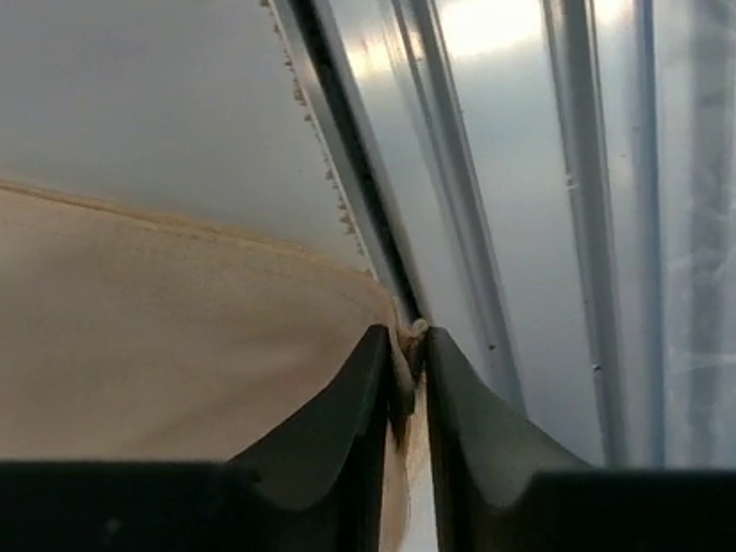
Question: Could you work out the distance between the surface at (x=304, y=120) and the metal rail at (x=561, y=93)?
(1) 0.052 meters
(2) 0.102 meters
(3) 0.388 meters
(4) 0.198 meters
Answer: (1)

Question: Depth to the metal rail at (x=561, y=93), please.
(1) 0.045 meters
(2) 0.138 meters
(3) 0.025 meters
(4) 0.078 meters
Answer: (2)

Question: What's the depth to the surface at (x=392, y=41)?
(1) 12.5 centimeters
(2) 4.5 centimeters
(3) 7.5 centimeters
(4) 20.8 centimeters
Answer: (1)

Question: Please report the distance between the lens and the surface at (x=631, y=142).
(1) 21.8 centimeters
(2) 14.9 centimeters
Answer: (2)

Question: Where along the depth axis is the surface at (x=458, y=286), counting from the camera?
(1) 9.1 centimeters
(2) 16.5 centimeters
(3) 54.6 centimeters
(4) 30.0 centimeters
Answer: (2)

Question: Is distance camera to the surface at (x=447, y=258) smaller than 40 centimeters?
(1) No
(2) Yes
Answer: (2)

